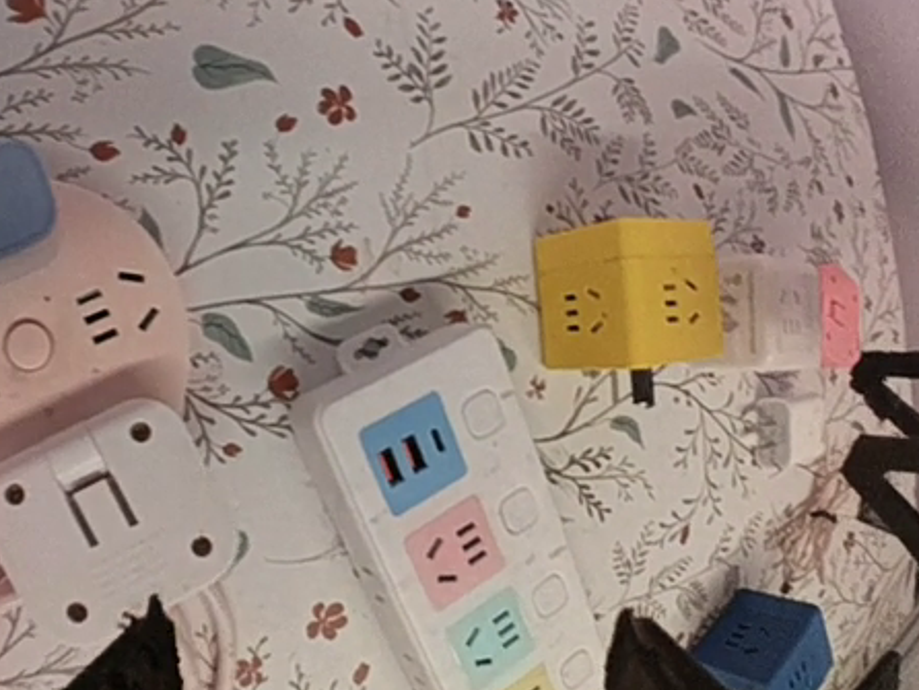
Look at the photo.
The way the power strip near (419,447) must go, vertically in the frame, to land at the yellow cube near (629,287) is up.
Since the yellow cube near (629,287) won't move, the power strip near (419,447) must go to the right in the image to meet it.
